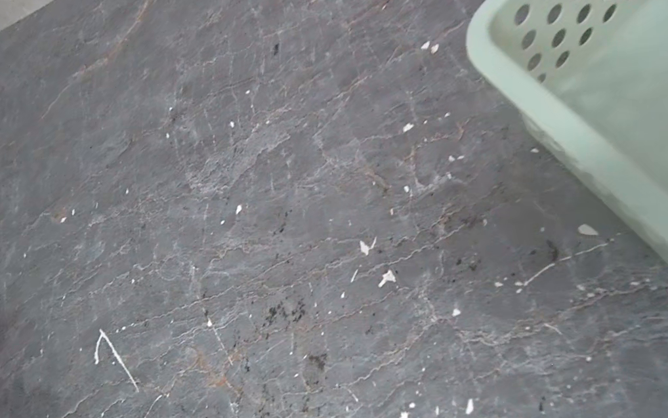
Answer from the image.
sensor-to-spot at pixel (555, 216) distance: 21.4 cm.
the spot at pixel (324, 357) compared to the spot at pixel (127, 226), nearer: The spot at pixel (324, 357).
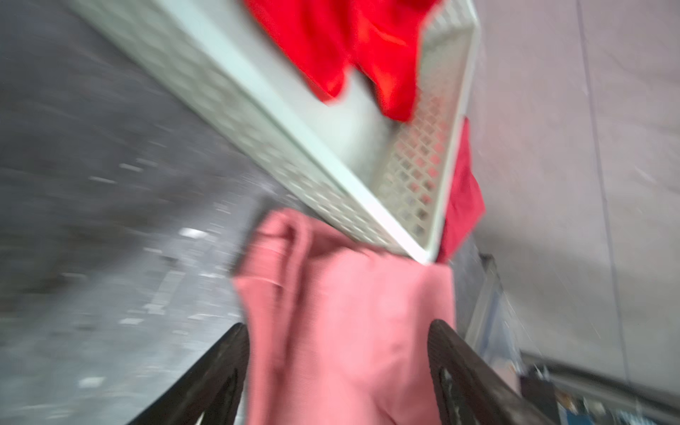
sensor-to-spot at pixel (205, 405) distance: 7.2 cm.
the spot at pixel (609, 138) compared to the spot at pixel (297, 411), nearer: The spot at pixel (297, 411).
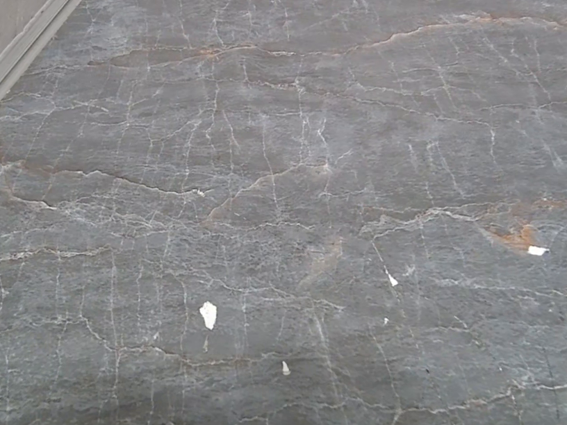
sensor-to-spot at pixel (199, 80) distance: 25.5 cm.
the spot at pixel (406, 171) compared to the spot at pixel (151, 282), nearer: The spot at pixel (151, 282).
